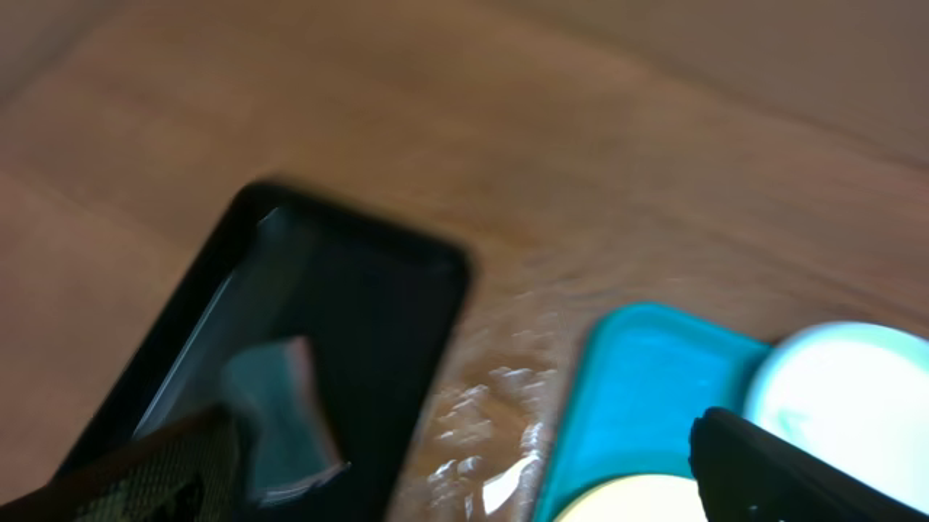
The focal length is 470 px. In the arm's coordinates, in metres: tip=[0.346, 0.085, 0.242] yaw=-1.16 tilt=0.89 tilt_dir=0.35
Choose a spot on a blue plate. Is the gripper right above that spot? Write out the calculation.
Blue plate: pixel (669, 367)
Spot straight below the gripper: (434, 464)
Gap right in the image ≈ 0.175 m
Gap up in the image ≈ 0.069 m
Image right, in the arm's axes = (cos(yaw), sin(yaw)) = (cos(-1.16), sin(-1.16)) = (0.399, -0.917)
Image up, in the arm's axes = (-sin(yaw), cos(yaw)) = (0.917, 0.399)
Move = gap right × image right + gap up × image up = 0.175 × (0.399, -0.917) + 0.069 × (0.917, 0.399) = (0.133, -0.133) m
Goal = tip + move = (0.346, 0.085) + (0.133, -0.133) = (0.479, -0.048) m
Distance to move = √(0.133² + (-0.133)²) = 0.188 m
Lined up (within 0.02 m)? 0.188 ≥ 0.02, so no
